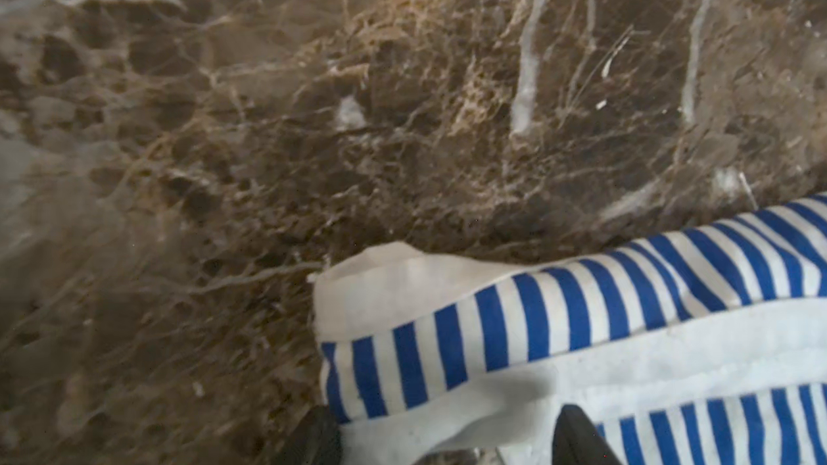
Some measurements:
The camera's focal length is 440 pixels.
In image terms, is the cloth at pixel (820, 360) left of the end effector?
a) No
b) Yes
a
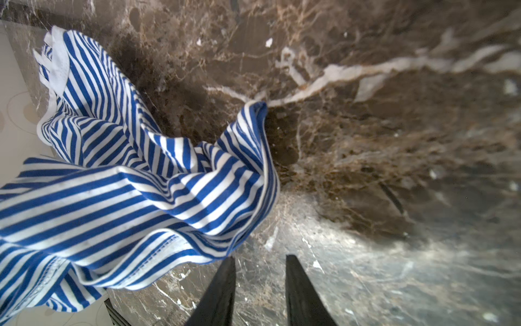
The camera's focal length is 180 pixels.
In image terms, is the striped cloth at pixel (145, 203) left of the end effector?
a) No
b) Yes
b
